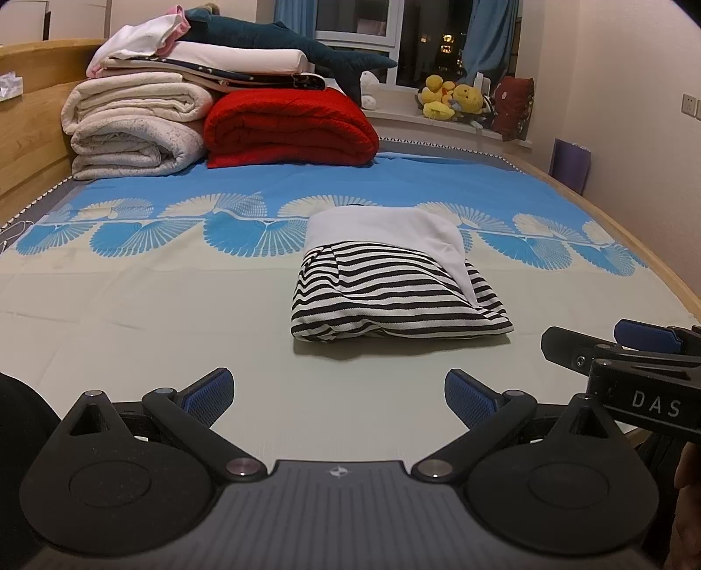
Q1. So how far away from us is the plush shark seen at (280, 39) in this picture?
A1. 0.911 meters

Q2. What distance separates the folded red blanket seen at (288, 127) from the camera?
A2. 0.918 meters

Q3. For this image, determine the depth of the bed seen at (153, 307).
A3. 0.421 meters

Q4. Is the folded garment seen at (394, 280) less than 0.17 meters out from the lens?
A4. no

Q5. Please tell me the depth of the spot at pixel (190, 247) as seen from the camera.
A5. 0.563 meters

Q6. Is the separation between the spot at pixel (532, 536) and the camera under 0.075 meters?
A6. yes

